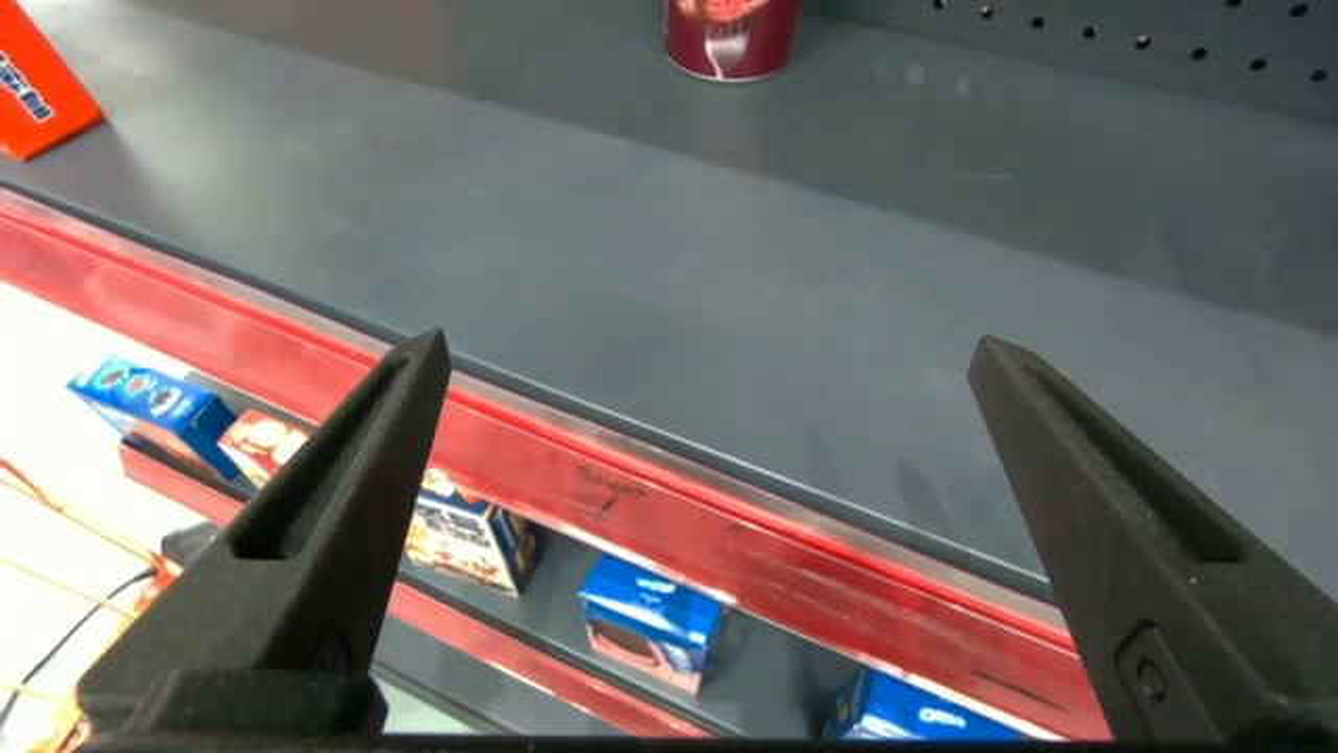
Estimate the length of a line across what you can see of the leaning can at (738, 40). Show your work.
Physical span ≈ 6.4 cm
Edges: (665, 40), (791, 40)
Apparent span = 791 - 665 = 126 px
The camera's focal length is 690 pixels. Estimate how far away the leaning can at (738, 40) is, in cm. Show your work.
Depth = focal length * physical span / apparent span = 690 * 6.4 / 126 = 35.0 cm
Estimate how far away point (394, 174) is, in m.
0.301
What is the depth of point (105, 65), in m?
0.337
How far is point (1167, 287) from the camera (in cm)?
28.3
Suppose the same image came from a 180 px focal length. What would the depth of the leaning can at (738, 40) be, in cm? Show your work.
Depth = focal length * physical span / apparent span = 180 * 6.4 / 126 = 9.1 cm
